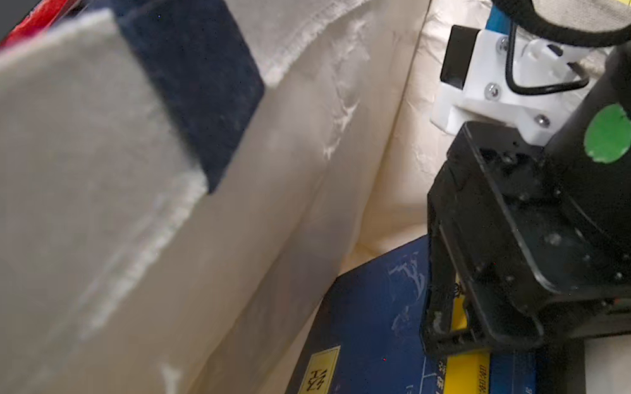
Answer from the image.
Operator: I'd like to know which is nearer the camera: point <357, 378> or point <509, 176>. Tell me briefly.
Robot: Comparing point <357, 378> with point <509, 176>, the nearer to the camera is point <509, 176>.
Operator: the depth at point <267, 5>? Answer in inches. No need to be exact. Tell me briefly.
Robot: In camera coordinates, point <267, 5> has a depth of 5 inches.
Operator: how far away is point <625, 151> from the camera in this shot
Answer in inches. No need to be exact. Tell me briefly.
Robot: The distance between the lens and point <625, 151> is 4 inches.
